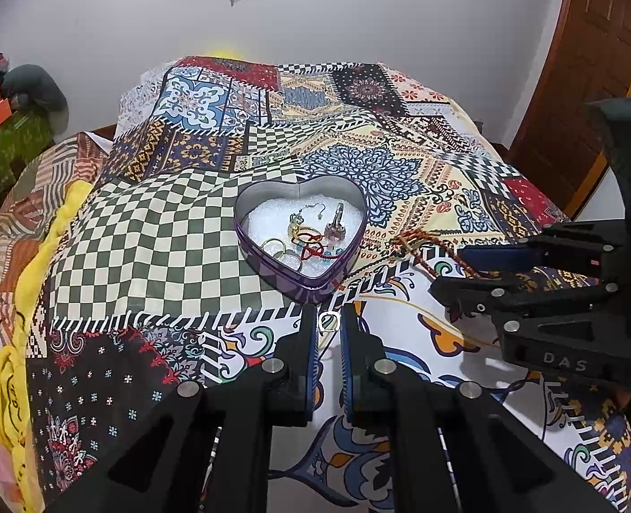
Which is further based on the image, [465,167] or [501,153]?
[501,153]

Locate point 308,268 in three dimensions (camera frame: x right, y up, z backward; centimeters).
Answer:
(-0.4, -0.8, -17.7)

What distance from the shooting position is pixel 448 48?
1087mm

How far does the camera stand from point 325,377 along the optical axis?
0.147 m

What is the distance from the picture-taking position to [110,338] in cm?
15.3

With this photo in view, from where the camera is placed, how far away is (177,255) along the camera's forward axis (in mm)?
203

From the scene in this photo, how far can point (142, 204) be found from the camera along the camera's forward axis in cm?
21.8

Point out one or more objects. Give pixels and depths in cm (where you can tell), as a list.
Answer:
- small ring [329, 322]
- heart-shaped tin [301, 284]: 17.0 cm

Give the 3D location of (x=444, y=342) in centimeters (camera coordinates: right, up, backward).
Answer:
(7.0, -4.8, -13.4)

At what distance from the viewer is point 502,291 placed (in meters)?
0.116

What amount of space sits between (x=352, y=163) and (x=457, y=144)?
336 mm

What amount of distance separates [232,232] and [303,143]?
176 mm

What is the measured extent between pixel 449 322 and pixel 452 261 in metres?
0.047

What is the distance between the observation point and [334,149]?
0.973 ft

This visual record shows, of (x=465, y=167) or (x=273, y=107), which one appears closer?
(x=465, y=167)

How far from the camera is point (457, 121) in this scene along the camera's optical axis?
522 mm

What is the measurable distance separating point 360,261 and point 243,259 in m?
0.089
